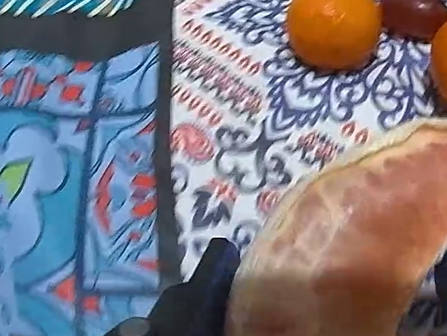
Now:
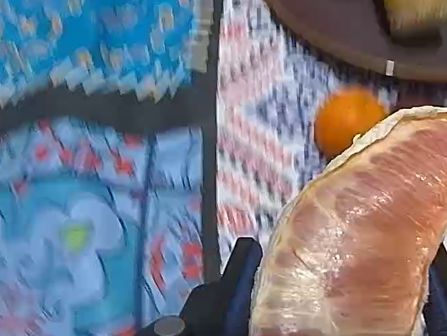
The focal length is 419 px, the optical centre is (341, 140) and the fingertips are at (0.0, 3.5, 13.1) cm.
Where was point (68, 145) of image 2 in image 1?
[12, 77]
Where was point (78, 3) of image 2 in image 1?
out of view
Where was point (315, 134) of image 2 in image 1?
[289, 34]
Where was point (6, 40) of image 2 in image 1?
out of view
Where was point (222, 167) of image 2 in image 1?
[179, 83]
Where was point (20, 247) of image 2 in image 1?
out of view
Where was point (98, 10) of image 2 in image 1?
out of view
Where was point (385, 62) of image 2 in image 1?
out of view
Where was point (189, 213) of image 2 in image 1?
[141, 138]
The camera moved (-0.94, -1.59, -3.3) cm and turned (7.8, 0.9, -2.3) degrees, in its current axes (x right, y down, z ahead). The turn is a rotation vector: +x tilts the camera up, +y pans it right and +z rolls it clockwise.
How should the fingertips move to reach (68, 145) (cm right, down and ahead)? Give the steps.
Same point in image 1: (12, 77)
Lens distortion: too large to triangulate
Depth by eye ≈ 16.4 cm
Right of the camera ≈ -12.6 cm
Down from the camera ≈ 0.3 cm
From the fingertips = (right, down, depth) - fingertips = (-12.6, 0.3, 16.4) - (0.0, 3.5, 13.1) = (-12.6, -3.2, 3.3) cm
Would the fingertips close on that exact spot? no
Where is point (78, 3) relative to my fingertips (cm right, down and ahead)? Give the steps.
Same point in image 1: out of view, so can't triangulate
Depth by eye ≈ 21.3 cm
Right of the camera ≈ -16.4 cm
Down from the camera ≈ -8.5 cm
From the fingertips = (right, down, depth) - fingertips = (-16.4, -8.5, 21.3) - (0.0, 3.5, 13.1) = (-16.4, -12.0, 8.2) cm
Would the fingertips close on that exact spot? no
